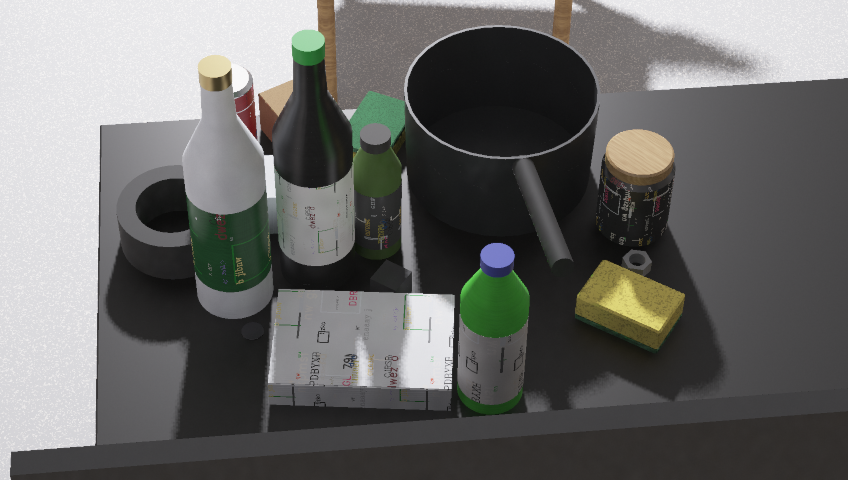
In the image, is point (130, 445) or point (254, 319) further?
point (254, 319)

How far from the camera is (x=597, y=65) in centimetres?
339.6

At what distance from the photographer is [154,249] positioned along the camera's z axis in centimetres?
190.8

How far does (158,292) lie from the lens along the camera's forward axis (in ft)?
6.318

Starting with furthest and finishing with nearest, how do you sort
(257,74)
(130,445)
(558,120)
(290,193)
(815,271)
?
(257,74)
(558,120)
(815,271)
(290,193)
(130,445)

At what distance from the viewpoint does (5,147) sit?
3241 mm

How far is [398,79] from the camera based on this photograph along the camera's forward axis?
11.042ft

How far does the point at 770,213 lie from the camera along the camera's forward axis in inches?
79.07

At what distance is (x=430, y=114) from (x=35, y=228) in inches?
48.28

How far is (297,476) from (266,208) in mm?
532

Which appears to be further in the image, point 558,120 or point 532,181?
point 558,120

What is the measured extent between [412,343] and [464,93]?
14.12 inches

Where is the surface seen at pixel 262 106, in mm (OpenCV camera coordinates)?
(-172, -142, 2052)

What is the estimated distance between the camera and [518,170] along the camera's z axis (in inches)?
74.28

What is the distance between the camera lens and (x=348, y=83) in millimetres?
3357

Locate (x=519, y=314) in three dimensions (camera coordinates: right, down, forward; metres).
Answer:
(0.086, 0.067, 1.734)

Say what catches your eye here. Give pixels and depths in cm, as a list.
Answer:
- jar [635,188]: 190.8 cm
- pot [502,116]: 209.7 cm

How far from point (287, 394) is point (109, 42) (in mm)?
1733
